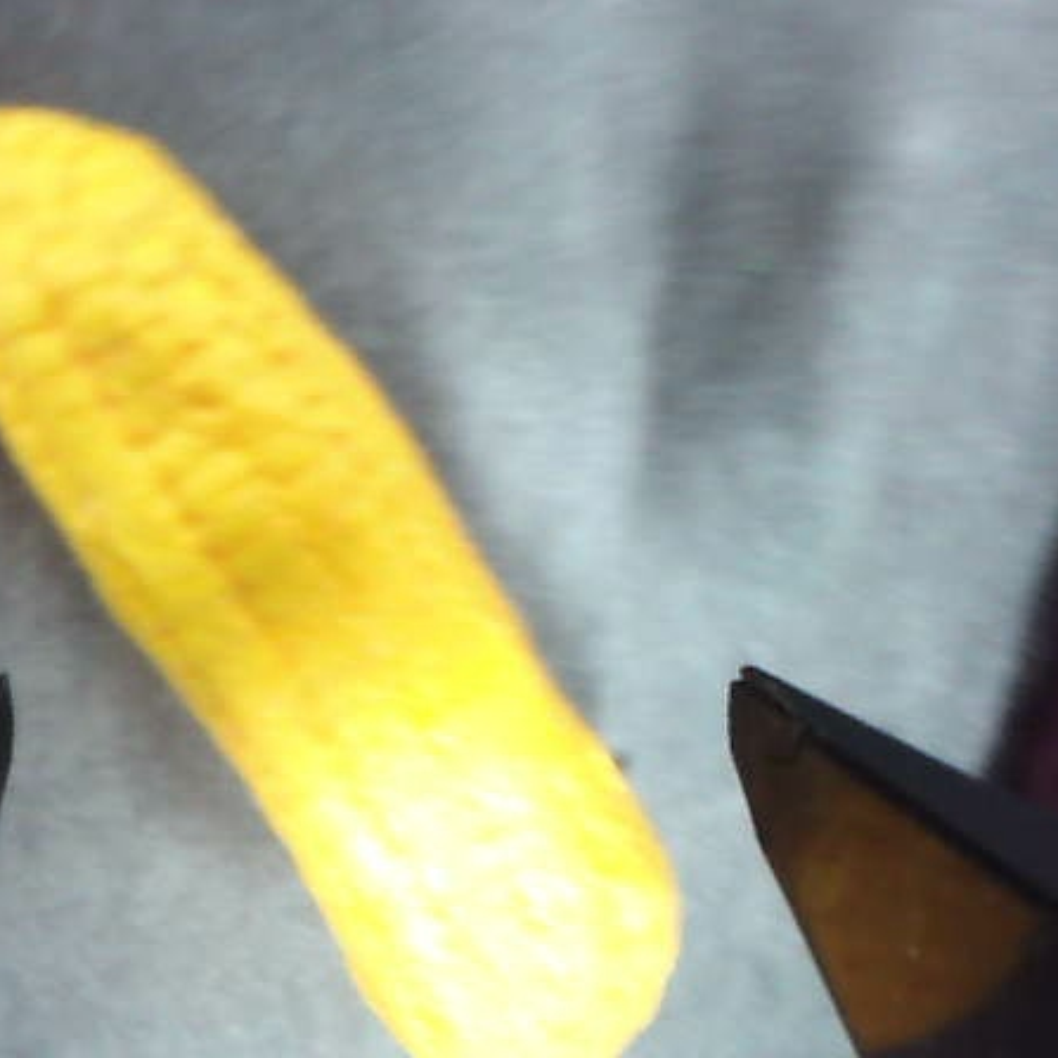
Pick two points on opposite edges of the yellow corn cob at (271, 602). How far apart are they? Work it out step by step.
Actual span ~ 3.8 cm
Edges: (165, 672), (442, 490)
Apparent span = sqrt((442 - 165)**2 + (672 - 490)**2) = 331 px
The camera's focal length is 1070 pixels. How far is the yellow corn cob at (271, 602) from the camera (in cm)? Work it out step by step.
Depth = focal length * actual span / apparent span = 1070 * 3.8 / 331 = 12.3 cm
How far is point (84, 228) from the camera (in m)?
0.11
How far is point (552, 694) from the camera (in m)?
0.14
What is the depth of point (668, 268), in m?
0.16
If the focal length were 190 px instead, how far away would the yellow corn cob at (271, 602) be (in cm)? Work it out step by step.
Depth = focal length * actual span / apparent span = 190 * 3.8 / 331 = 2.2 cm
